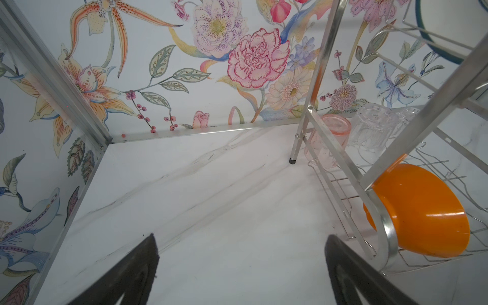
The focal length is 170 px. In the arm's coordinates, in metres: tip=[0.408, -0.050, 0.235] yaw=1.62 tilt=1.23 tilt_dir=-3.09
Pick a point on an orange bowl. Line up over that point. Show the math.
Orange bowl: at (424, 208)
Spot straight below the gripper: (240, 297)
Offset right in the picture ≈ 0.220 m
Offset up in the picture ≈ 0.063 m
Picture right, in the arm's axes = (cos(yaw), sin(yaw)) = (cos(1.62), sin(1.62)) = (-0.049, 0.999)
Picture up, in the arm's axes = (-sin(yaw), cos(yaw)) = (-0.999, -0.049)
Move = offset right × picture right + offset up × picture up = 0.220 × (-0.049, 0.999) + 0.063 × (-0.999, -0.049) = (-0.074, 0.217) m
New position = tip + move = (0.408, -0.050) + (-0.074, 0.217) = (0.334, 0.167) m
Distance to move = √((-0.074)² + 0.217²) = 0.229 m
Lined up before the move (within 0.02 m)? 0.229 ≥ 0.02, so no
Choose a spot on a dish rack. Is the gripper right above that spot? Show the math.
Dish rack: at (351, 178)
Spot straight below the gripper: (240, 297)
Offset right in the picture ≈ 0.143 m
Offset up in the picture ≈ 0.096 m
Picture right, in the arm's axes = (cos(yaw), sin(yaw)) = (cos(1.62), sin(1.62)) = (-0.049, 0.999)
Picture up, in the arm's axes = (-sin(yaw), cos(yaw)) = (-0.999, -0.049)
Move = offset right × picture right + offset up × picture up = 0.143 × (-0.049, 0.999) + 0.096 × (-0.999, -0.049) = (-0.103, 0.138) m
New position = tip + move = (0.408, -0.050) + (-0.103, 0.138) = (0.305, 0.088) m
Distance to move = √((-0.103)² + 0.138²) = 0.172 m
Lined up (within 0.02 m)? 0.172 ≥ 0.02, so no
